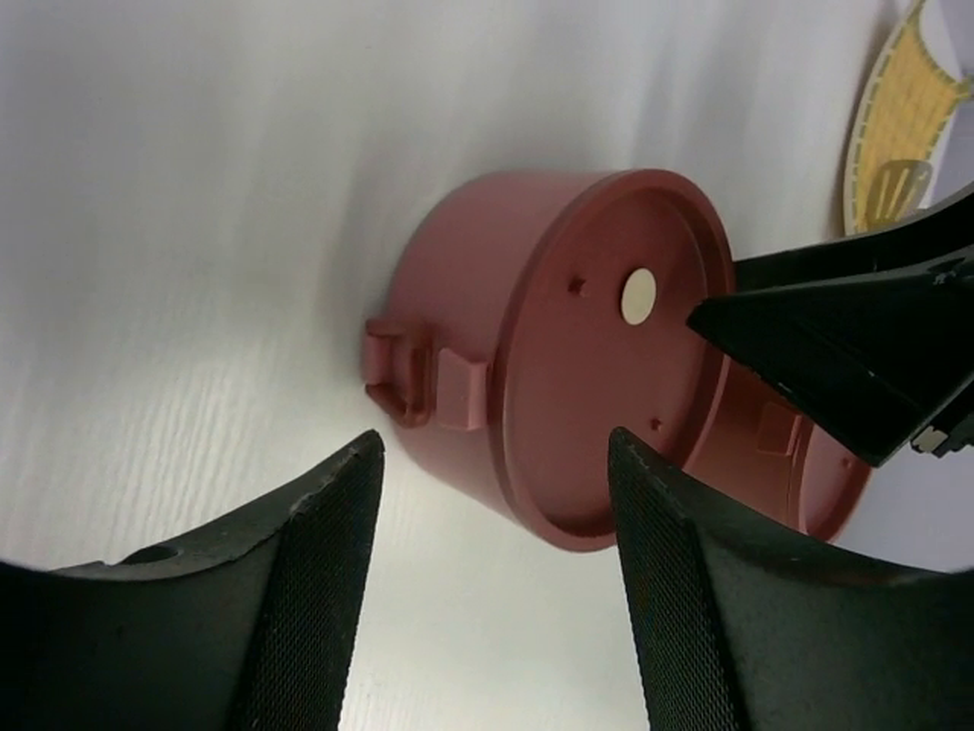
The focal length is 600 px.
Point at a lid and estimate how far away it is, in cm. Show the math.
Location: (600, 354)
Edges: (566, 545), (659, 171)
Size in pixels = √((659 − 566)² + (545 − 171)²) = 385 px
Physical size ≈ 13.6 cm
Distance = focal length × physical size / size in pixels = 600 × 13.6 / 385 = 21.2 cm
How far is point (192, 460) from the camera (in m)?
0.187
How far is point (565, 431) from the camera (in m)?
0.216
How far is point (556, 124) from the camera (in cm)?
26.3
